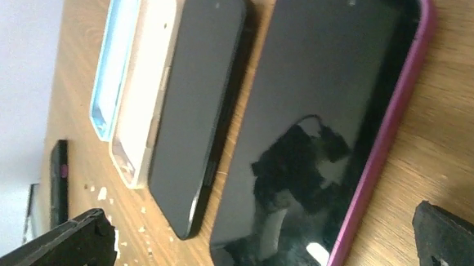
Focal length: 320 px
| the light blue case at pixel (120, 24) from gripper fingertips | 28.9 cm. |
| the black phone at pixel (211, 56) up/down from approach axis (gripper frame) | Up 2.3 cm. |
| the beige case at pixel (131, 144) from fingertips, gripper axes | Left 11.2 cm; down 7.0 cm; forward 16.1 cm. |
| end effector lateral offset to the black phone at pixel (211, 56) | Left 2.9 cm. |
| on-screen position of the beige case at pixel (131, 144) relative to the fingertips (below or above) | Above. |
